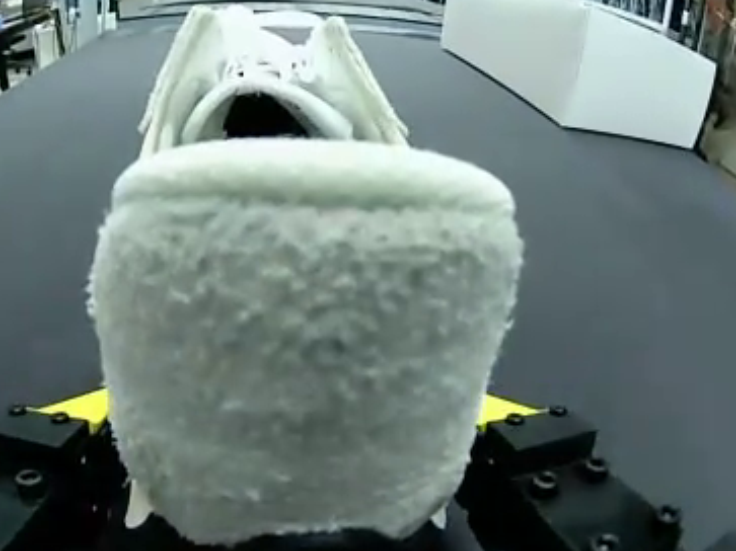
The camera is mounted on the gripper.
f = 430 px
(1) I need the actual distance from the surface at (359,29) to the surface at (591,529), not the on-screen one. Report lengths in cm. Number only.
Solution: 88.8
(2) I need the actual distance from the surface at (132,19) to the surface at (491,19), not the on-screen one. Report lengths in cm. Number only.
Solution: 97.1
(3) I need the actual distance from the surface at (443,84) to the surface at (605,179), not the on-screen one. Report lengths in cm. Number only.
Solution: 24.5
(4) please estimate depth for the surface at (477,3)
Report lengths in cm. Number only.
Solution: 53.4
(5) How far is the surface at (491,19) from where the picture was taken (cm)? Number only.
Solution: 51.0
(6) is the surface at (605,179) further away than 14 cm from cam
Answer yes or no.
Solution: yes
